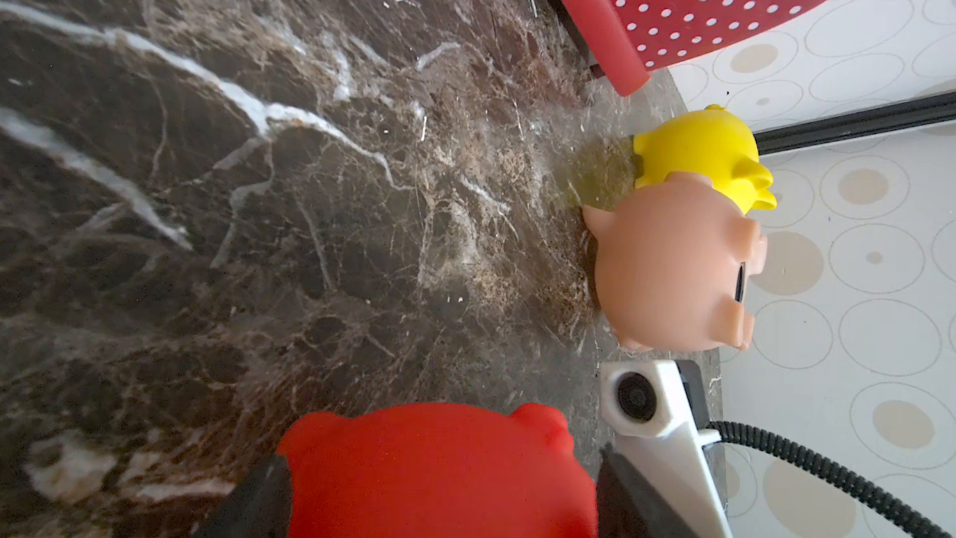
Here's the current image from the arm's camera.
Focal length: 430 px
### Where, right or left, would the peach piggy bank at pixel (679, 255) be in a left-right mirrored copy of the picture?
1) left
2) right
1

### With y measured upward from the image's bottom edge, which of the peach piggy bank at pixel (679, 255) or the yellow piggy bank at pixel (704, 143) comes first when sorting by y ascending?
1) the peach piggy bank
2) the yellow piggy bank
1

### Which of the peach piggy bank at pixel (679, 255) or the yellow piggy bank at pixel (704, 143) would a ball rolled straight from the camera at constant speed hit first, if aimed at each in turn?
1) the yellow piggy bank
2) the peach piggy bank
2

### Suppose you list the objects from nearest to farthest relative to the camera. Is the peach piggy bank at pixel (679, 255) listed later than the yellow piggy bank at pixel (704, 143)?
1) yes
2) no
2

